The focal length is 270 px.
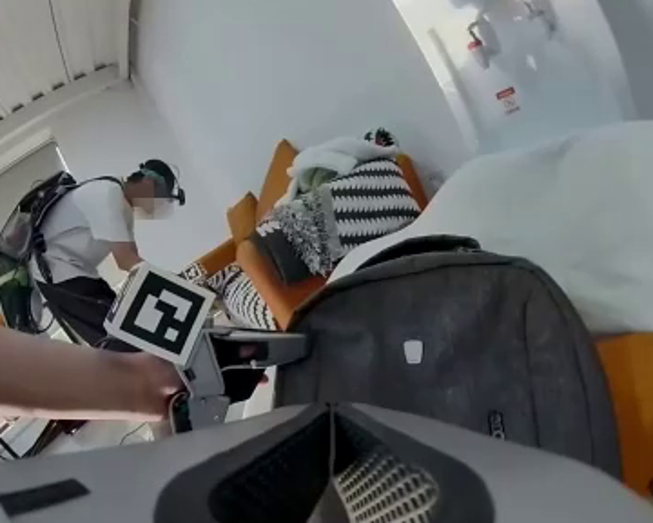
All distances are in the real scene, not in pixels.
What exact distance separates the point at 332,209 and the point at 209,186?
206.0 centimetres

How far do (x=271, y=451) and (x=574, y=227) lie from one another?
338 mm

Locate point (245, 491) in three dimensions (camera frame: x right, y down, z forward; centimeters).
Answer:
(-2.3, 6.2, 6.1)

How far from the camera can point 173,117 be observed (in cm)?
210.6

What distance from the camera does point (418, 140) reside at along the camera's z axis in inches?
32.95

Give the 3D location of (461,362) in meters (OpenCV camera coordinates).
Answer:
(0.122, 0.091, 0.224)

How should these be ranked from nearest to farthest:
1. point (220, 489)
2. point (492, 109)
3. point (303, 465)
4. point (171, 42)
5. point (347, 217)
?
1. point (220, 489)
2. point (303, 465)
3. point (492, 109)
4. point (347, 217)
5. point (171, 42)

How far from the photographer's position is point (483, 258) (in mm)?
226

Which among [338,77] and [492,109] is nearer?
[492,109]

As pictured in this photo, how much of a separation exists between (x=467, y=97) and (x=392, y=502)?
1.815 feet

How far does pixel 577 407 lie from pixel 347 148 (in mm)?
783

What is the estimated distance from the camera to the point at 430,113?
752 mm

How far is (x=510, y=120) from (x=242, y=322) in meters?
0.947

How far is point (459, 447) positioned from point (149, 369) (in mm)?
242

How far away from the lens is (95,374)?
0.189 m

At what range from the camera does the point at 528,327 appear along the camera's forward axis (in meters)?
0.193

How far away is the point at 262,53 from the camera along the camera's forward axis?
41.87 inches

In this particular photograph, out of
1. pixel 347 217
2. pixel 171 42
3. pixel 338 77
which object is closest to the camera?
pixel 347 217

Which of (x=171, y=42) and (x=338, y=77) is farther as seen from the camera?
(x=171, y=42)

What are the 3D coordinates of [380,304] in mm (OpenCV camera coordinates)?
(55, 44, 277)

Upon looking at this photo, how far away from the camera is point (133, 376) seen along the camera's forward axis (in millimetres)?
201

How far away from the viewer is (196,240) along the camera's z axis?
2.579 meters

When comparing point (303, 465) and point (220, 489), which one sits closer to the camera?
point (220, 489)
